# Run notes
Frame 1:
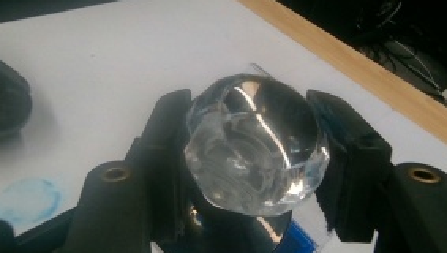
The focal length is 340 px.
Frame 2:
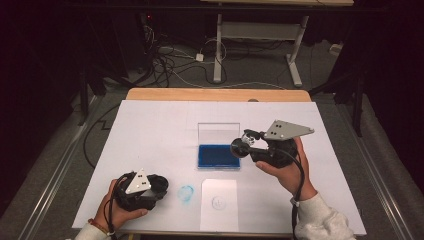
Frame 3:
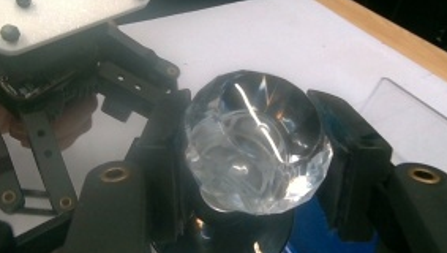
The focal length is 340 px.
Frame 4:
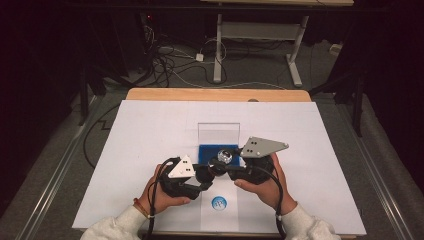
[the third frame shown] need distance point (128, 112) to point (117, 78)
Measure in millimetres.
28 mm.
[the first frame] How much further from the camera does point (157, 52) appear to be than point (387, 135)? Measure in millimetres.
63 mm.
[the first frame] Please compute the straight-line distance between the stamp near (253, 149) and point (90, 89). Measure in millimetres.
345 mm.
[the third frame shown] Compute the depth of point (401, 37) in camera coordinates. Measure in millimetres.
525 mm.
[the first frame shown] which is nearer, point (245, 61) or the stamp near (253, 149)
The stamp near (253, 149).
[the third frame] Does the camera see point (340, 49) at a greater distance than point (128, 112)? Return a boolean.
True
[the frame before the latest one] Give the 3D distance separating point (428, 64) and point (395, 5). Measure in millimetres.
1094 mm.
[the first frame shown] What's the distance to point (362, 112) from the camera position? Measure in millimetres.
407 mm.
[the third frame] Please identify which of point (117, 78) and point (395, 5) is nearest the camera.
Point (117, 78).
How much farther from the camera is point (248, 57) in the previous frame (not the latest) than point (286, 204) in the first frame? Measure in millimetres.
349 mm.
